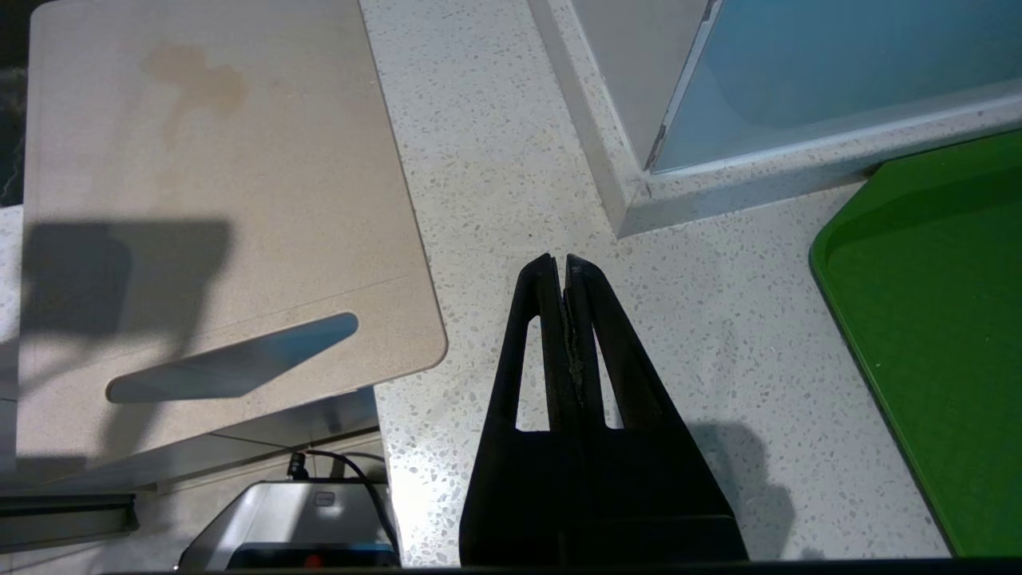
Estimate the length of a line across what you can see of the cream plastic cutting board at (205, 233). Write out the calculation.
Actual size ≈ 26.9 cm
Edge pixels: (25, 233), (417, 233)
Apparent size = 417 - 25 = 392 px
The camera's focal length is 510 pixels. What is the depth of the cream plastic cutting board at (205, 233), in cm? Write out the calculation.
Distance from the camera = focal length * actual size / apparent size = 510 * 26.9 / 392 = 35.0 cm
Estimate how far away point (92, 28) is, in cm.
40.3
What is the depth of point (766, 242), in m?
0.333
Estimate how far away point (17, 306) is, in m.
0.328
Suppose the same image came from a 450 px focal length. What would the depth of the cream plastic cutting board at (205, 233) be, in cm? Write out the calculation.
Distance from the camera = focal length * actual size / apparent size = 450 * 26.9 / 392 = 30.9 cm
